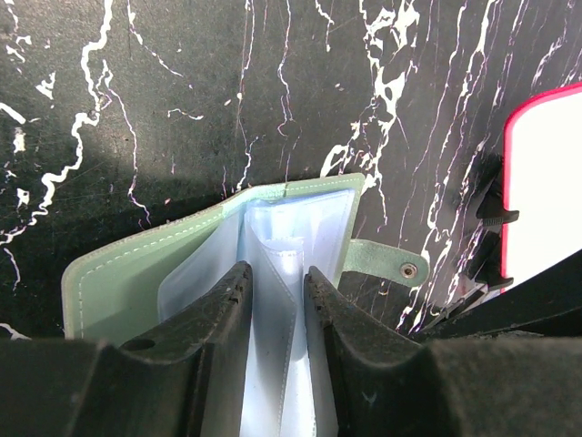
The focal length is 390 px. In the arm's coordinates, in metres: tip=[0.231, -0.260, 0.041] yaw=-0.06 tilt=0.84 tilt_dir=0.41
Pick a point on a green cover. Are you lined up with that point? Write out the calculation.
Green cover: pixel (131, 273)
Going straight down, the gripper lands at: (275, 269)
Offset right in the image ≈ -0.048 m
Offset up in the image ≈ 0.017 m
Image right, in the arm's axes = (cos(yaw), sin(yaw)) = (cos(-0.06), sin(-0.06)) = (0.998, -0.060)
Image up, in the arm's axes = (-sin(yaw), cos(yaw)) = (0.060, 0.998)
Move = offset right * image right + offset up * image up = -0.048 * (0.998, -0.060) + 0.017 * (0.060, 0.998) = (-0.047, 0.020) m
Target = tip + move = (0.231, -0.260) + (-0.047, 0.020) = (0.184, -0.240) m
Distance to move = sqrt((-0.047)^2 + 0.020^2) = 0.051 m
Lined up (within 0.02 m)? 0.051 >= 0.02, so no
